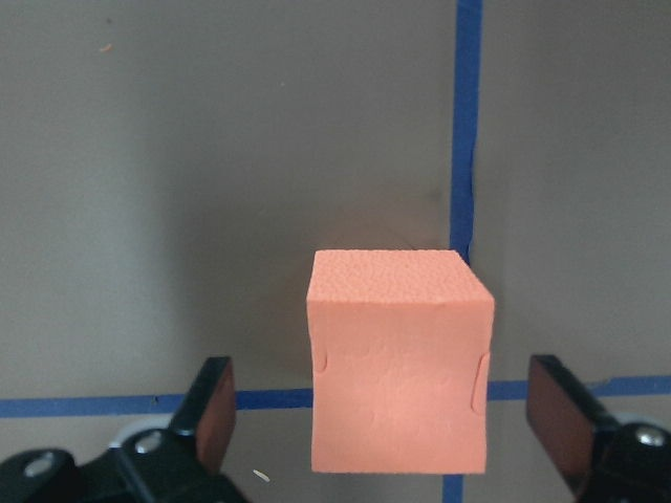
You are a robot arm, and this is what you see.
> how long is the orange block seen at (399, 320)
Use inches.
About 3.3 inches
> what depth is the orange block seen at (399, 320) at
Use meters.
About 0.156 meters
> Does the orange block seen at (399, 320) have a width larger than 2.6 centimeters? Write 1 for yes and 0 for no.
1
